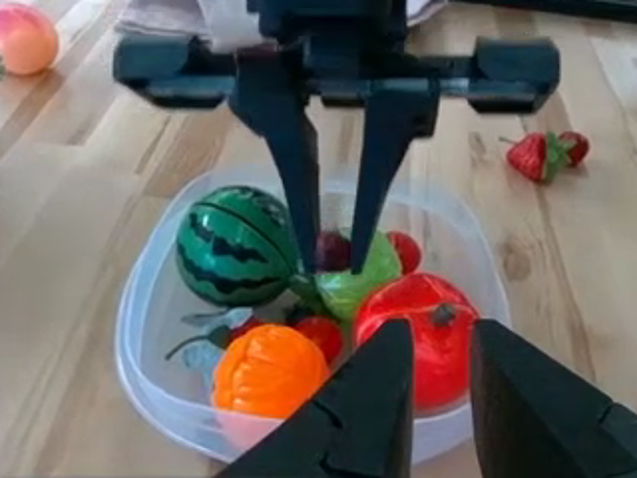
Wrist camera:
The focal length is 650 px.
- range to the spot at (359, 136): 49.3 cm
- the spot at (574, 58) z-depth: 61.1 cm
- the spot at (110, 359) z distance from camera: 32.9 cm
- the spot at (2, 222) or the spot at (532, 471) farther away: the spot at (2, 222)
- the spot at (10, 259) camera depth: 37.8 cm
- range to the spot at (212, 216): 31.5 cm
